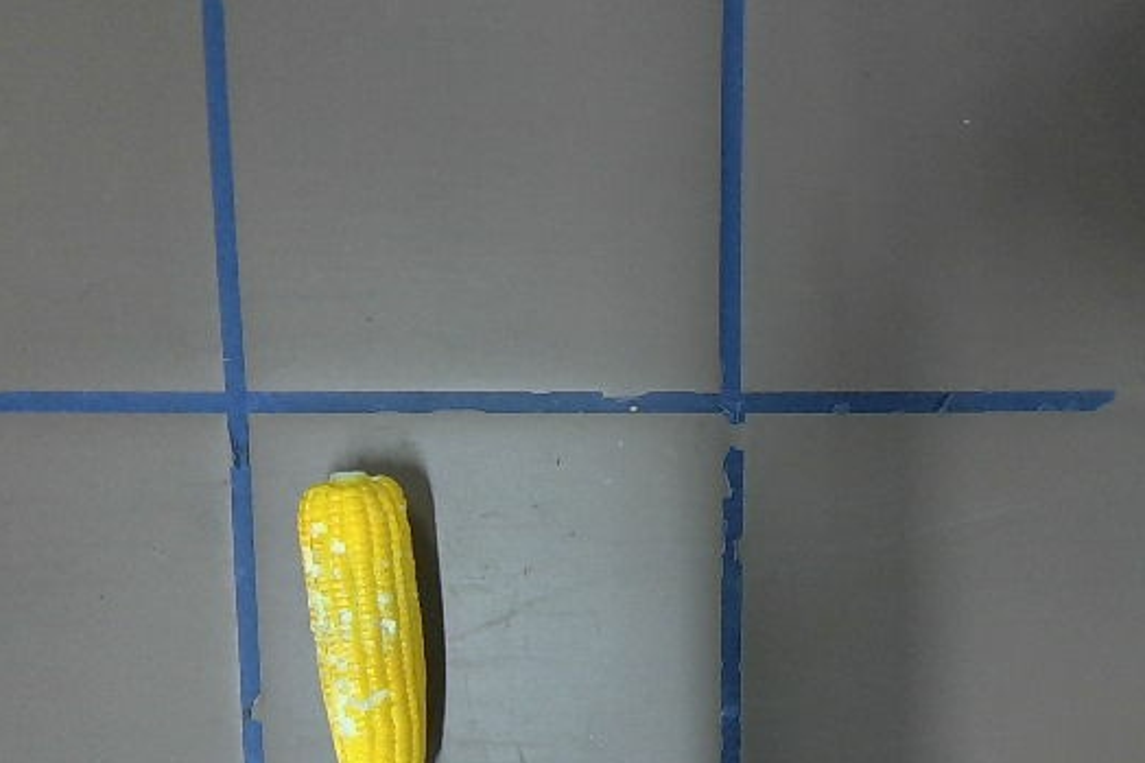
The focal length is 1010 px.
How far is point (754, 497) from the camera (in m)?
0.49
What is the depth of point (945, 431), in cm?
49.1
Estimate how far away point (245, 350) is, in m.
0.48
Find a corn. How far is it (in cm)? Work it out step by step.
Pixel: (357, 543)
Endpoints: (318, 663), (422, 649)
Size in pixels = √((422 − 318)² + (663 − 649)²) = 105 px
True size ≈ 4.6 cm
Distance from the camera = focal length × true size ÷ size in pixels = 1010 × 4.6 ÷ 105 = 44.2 cm
